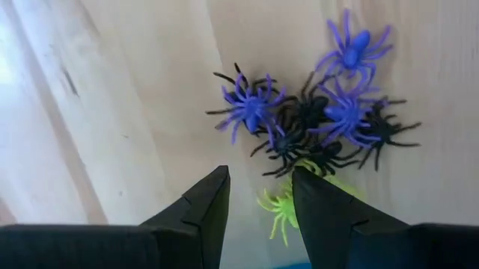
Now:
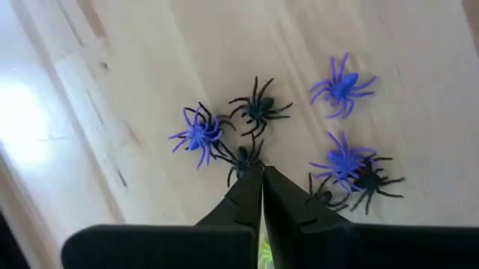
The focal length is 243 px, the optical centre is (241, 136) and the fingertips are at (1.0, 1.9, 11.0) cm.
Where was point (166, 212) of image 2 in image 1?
[129, 135]
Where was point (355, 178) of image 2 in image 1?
[365, 128]
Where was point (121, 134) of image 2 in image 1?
[71, 20]
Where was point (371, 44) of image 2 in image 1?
out of view
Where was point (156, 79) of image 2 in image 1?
out of view
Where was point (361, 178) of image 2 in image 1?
[372, 126]
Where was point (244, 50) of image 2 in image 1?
out of view
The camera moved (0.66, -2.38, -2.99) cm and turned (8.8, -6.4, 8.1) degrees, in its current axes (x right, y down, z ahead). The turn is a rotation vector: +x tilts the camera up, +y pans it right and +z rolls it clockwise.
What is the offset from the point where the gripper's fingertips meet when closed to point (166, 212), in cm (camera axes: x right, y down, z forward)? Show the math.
In image 1: (129, 135)
Lens distortion: small
With the camera's turn undone = (129, 135) rotated by (-8.8, 6.4, -8.1) degrees = (162, 185)
Disparity in y = 185 - 212 = -27 px
Pixels from centre = 185 - 136 = 49 px
Depth = (focal length * move down - pixels from centre * move ahead) / disparity = (243 * (-2.38) - 49 * (-2.99)) / (-27) = (-578.34 - (-146.51)) / (-27) = -431.83 / (-27) = 16.0 cm
Right of the camera = (x - centre x) * depth / focal length = (166 - 241) * 16.0 / 243 = -4.9 cm
Down from the camera = (y - centre y) * depth / focal length = (212 - 136) * 16.0 / 243 = 5.0 cm
From the fingertips = (right, down, depth) - fingertips = (-4.9, 5.0, 16.0) - (1.0, 1.9, 11.0) = (-5.9, 3.1, 5.0) cm
Would closing now pinch that exact spot? no
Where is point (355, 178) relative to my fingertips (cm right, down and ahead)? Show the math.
In image 1: (365, 128)
Lens distortion: small
With the camera's turn undone = (365, 128) rotated by (-8.8, 6.4, -8.1) degrees = (402, 145)
Disparity in x = 402 - 355 = 47 px
Pixels from centre = 402 - 241 = 161 px
Depth = (focal length * move right - pixels from centre * move ahead) / disparity = (243 * 0.66 - 161 * (-2.99)) / 47 = (160.38 - (-481.39)) / 47 = 641.77 / 47 = 13.7 cm
Right of the camera = (x - centre x) * depth / focal length = (355 - 241) * 13.7 / 243 = 6.4 cm
Down from the camera = (y - centre y) * depth / focal length = (178 - 136) * 13.7 / 243 = 2.4 cm
From the fingertips = (right, down, depth) - fingertips = (6.4, 2.4, 13.7) - (1.0, 1.9, 11.0) = (5.4, 0.5, 2.7) cm
Would closing now pinch that exact spot? no
